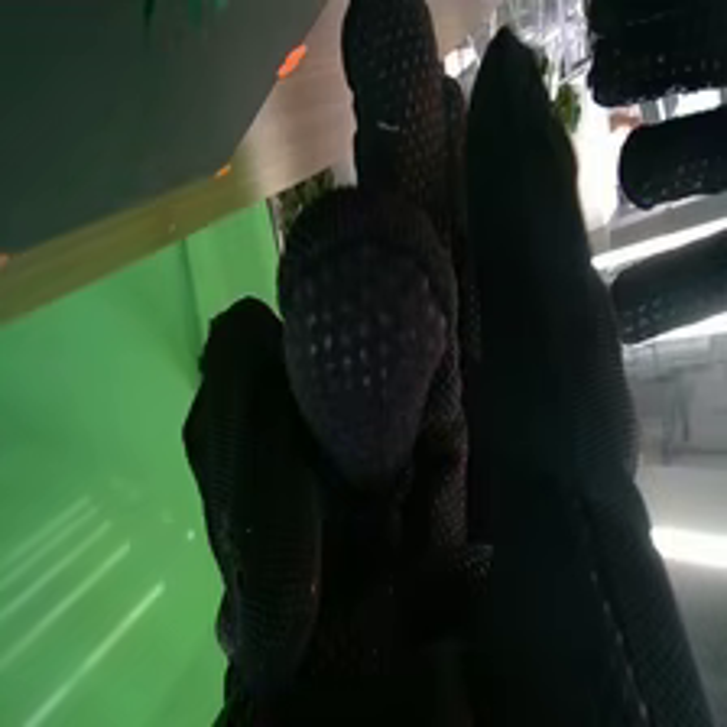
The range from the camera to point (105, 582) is forty inches.
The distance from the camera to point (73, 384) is thirty-nine inches.
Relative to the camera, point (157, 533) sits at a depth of forty-four inches.
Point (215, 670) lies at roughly forty-seven inches from the camera.
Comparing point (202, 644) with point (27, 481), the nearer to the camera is point (27, 481).
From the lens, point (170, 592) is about forty-four inches away.
